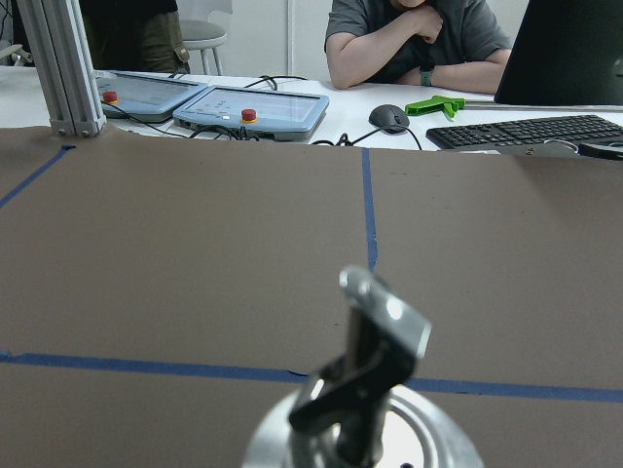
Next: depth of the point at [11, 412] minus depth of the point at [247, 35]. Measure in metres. Around -2.04 metres
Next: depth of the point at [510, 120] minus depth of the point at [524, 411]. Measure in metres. Around 0.74 metres
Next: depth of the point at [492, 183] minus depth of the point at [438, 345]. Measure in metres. Around 0.22 metres
